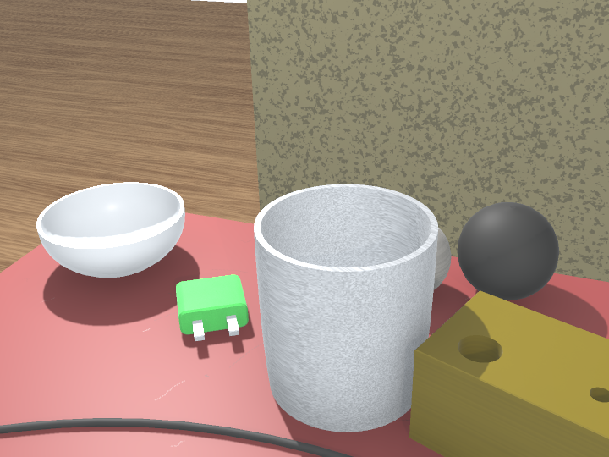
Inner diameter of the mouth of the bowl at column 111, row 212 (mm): 101
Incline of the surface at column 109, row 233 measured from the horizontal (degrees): 38
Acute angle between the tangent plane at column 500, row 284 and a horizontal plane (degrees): 77
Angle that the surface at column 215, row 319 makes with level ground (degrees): 90
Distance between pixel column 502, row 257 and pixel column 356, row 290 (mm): 154
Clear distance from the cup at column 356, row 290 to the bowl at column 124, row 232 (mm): 116
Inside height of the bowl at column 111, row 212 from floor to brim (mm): 41
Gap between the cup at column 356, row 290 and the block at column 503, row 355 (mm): 9
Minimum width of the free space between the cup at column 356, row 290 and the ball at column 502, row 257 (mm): 63
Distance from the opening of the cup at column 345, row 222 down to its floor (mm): 103
